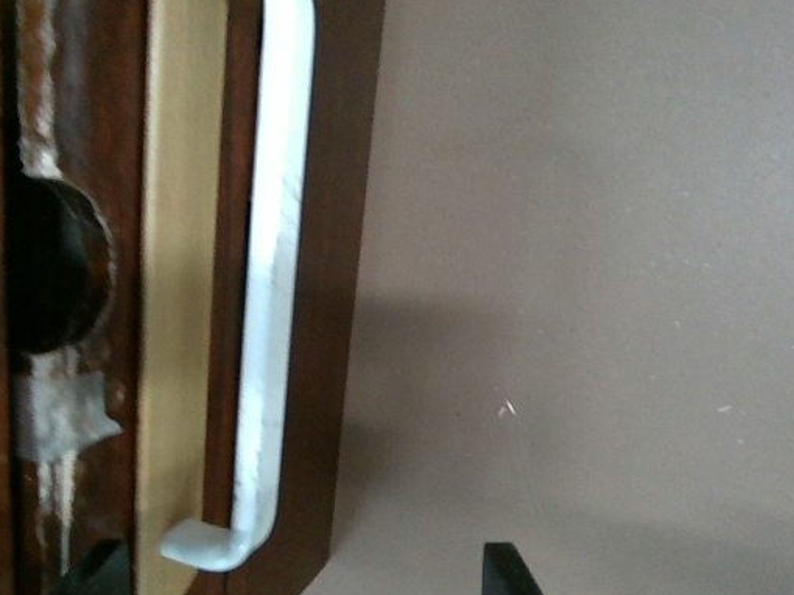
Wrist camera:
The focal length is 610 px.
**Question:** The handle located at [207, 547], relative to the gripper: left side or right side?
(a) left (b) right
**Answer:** a

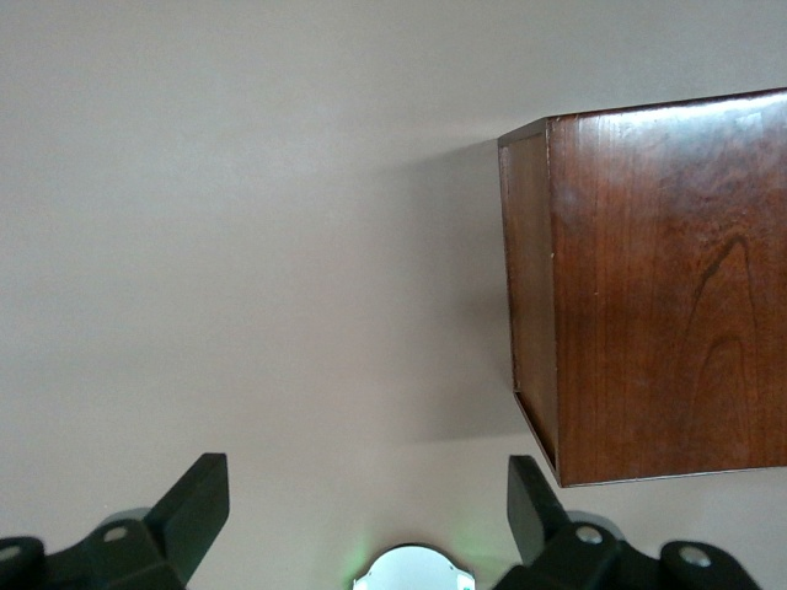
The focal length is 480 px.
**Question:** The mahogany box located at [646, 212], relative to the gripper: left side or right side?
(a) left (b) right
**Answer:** b

